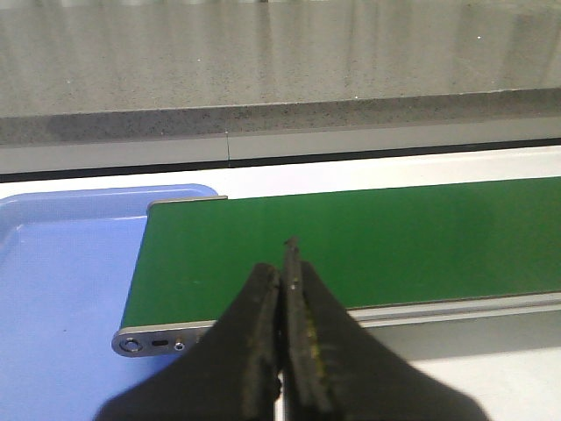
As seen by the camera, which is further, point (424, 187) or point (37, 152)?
point (37, 152)

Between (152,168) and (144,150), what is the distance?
0.099ft

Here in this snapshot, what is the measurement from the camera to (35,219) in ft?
1.650

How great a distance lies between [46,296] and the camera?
41.6cm

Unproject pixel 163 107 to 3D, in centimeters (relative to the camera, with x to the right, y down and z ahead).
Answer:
(-15.1, -10.7, 55.3)

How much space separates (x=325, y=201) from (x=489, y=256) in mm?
153

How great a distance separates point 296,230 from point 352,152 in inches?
10.56

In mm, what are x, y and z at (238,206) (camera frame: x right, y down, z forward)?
(-42, 15, 425)

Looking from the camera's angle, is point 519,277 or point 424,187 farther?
point 424,187

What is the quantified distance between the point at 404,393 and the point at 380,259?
307 millimetres

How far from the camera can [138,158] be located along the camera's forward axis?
59.6 centimetres

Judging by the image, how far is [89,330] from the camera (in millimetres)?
382

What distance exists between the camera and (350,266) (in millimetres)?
354

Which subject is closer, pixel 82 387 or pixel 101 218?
pixel 82 387

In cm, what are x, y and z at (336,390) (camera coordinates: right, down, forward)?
(0.8, 2.8, 6.2)

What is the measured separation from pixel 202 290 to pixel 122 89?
15.05 inches

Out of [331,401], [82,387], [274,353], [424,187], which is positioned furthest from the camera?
[424,187]

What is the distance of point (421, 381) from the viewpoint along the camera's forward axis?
2.53 inches

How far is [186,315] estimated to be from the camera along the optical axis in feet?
1.034

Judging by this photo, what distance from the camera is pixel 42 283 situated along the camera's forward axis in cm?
42.9

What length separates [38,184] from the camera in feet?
1.902

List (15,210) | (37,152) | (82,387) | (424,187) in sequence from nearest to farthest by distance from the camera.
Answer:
1. (82,387)
2. (424,187)
3. (15,210)
4. (37,152)

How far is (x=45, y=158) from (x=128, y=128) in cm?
12.5
